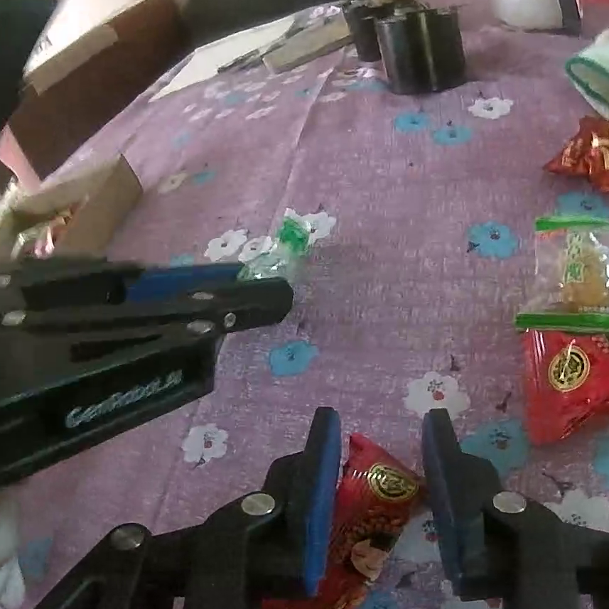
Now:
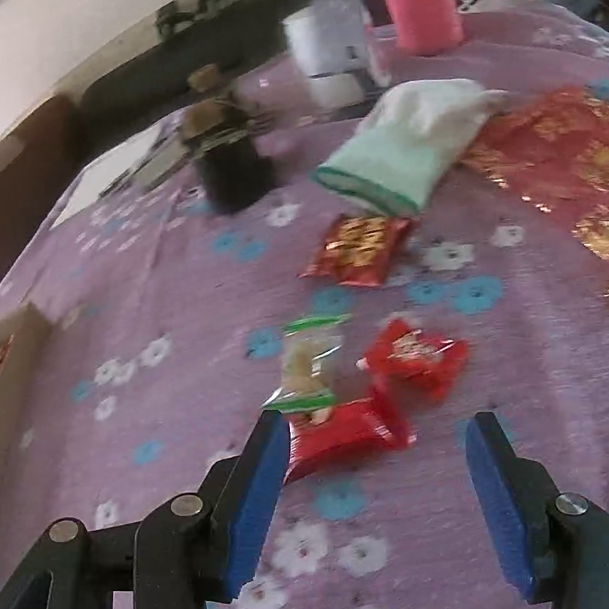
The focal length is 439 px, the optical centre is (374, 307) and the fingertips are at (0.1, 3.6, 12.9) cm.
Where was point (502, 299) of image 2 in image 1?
out of view
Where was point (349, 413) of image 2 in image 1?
out of view
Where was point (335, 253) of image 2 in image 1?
[597, 152]
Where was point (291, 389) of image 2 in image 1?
[568, 299]
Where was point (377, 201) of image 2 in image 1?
out of view
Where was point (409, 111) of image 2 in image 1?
out of view
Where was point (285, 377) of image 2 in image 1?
[560, 282]
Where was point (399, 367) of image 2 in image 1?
out of view
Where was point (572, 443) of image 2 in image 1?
out of view
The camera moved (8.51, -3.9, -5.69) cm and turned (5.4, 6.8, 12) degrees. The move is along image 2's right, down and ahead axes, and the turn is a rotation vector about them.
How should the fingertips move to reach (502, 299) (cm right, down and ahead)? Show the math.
Same point in image 1: out of view, so can't triangulate
Depth ≈ 20.6 cm
Right of the camera = (x − centre x) × depth / focal length = (502 − 374) × 20.6 / 439 = 6.0 cm
Down from the camera = (y − centre y) × depth / focal length = (299 − 307) × 20.6 / 439 = -0.4 cm
Offset = (right, down, depth) − fingertips = (6.0, -0.4, 20.6) − (0.1, 3.6, 12.9) = (5.9, -4.0, 7.7) cm
Between the fingers? no
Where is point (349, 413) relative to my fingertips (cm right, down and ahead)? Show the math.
Same point in image 1: out of view, so can't triangulate
Depth ≈ 17.3 cm
Right of the camera = (x − centre x) × depth / focal length = (349 − 374) × 17.3 / 439 = -1.0 cm
Down from the camera = (y − centre y) × depth / focal length = (413 − 307) × 17.3 / 439 = 4.2 cm
Offset = (right, down, depth) − fingertips = (-1.0, 4.2, 17.3) − (0.1, 3.6, 12.9) = (-1.1, 0.6, 4.4) cm
Between the fingers? no
